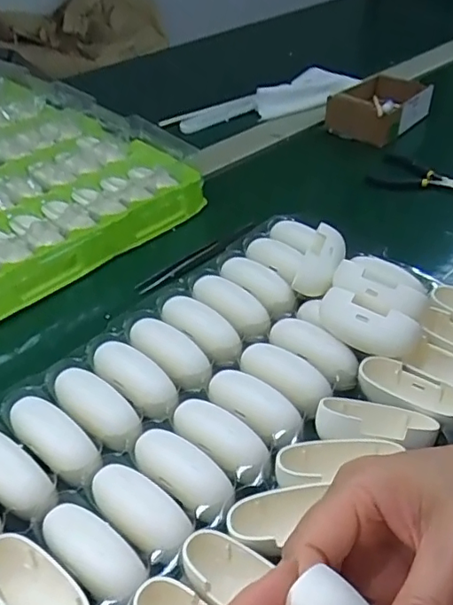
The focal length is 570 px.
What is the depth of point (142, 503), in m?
0.29
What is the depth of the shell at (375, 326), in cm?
37.0
